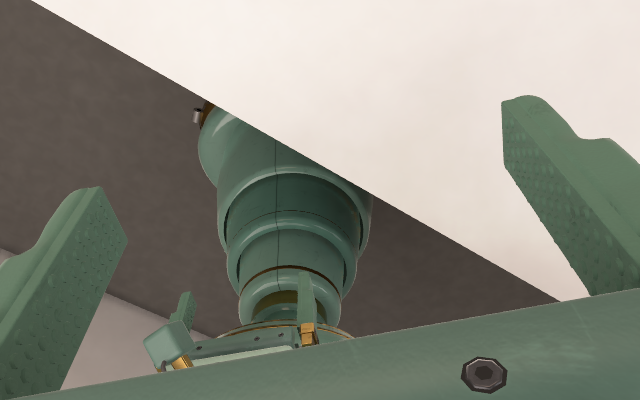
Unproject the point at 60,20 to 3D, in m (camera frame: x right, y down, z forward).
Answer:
(-0.670, -0.463, 1.403)

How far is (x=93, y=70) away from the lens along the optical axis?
4.836 feet

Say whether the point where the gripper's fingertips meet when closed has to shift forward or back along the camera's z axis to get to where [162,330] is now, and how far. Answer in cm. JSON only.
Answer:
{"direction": "forward", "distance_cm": 22.3}

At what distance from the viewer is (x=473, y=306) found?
6.395 ft

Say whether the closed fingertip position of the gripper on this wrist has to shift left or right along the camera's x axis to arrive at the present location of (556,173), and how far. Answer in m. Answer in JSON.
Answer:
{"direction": "right", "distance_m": 0.054}

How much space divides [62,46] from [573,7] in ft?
4.249

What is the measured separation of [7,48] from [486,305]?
170.1 cm

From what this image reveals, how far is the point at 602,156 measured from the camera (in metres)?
0.109

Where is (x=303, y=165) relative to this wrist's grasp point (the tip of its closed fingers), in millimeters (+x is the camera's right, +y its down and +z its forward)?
(-27, -59, 889)

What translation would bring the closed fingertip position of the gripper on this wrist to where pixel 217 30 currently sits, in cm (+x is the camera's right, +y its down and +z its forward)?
(-10.7, -17.8, 44.2)

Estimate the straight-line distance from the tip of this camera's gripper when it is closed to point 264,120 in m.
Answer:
0.510

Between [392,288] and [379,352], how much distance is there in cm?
187.5

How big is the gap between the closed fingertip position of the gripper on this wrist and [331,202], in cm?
86.6

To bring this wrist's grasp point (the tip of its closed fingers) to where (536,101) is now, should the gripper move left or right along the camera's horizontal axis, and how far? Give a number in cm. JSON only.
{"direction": "right", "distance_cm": 5.9}

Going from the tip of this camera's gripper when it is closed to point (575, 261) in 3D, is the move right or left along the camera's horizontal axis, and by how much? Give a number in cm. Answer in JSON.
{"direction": "right", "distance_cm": 5.7}

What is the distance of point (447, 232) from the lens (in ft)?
2.435

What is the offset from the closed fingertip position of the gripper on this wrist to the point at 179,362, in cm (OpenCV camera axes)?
(-9.5, 12.2, 23.4)

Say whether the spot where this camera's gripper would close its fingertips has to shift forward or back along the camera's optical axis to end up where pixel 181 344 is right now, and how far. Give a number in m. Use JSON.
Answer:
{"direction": "forward", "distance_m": 0.224}

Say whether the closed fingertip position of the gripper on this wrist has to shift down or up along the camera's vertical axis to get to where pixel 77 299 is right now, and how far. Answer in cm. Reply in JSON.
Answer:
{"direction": "down", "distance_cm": 3.1}

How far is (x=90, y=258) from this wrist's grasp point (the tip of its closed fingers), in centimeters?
6.0
